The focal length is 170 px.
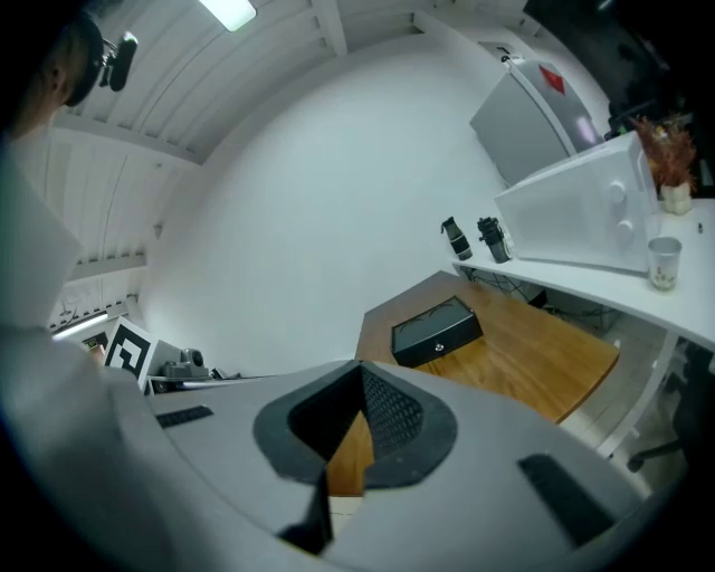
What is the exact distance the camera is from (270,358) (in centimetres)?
134.0

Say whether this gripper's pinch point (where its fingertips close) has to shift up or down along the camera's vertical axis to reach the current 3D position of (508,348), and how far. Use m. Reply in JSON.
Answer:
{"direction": "down", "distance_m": 0.094}

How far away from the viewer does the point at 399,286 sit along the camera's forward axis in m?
1.089

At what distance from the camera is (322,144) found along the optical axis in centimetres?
96.0

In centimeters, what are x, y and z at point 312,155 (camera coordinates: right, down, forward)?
(-32.5, -86.9, 98.3)

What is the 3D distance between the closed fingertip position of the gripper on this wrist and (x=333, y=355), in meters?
1.271

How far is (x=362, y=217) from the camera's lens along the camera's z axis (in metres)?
1.031

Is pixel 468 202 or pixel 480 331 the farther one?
pixel 468 202

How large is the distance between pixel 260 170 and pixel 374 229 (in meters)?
0.992

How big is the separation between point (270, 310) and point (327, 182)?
103.3 centimetres

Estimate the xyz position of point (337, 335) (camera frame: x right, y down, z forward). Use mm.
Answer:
(-159, 398, 1206)

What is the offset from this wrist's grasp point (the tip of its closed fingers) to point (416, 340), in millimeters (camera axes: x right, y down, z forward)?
(159, 104, 320)

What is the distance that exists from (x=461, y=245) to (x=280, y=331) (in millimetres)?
1407

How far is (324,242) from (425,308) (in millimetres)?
746

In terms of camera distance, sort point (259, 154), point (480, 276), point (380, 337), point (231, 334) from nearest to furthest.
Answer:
point (380, 337)
point (480, 276)
point (259, 154)
point (231, 334)

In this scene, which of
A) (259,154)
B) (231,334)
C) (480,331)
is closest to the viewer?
(480,331)

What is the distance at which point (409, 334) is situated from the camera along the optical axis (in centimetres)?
47.0

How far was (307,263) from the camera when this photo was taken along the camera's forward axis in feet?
3.704

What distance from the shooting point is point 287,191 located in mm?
1050

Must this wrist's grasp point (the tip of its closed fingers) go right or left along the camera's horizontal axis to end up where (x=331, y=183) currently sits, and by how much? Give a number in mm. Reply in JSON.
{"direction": "left", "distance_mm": 179}

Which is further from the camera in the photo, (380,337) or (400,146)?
(400,146)

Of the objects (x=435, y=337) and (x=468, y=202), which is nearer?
(x=435, y=337)

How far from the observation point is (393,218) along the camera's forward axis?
3.312 feet

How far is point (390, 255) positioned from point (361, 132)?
2.842 feet

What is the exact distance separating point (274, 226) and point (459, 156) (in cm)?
136.2

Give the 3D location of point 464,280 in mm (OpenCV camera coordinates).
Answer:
(490, -4, 717)

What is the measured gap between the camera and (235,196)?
1100 mm
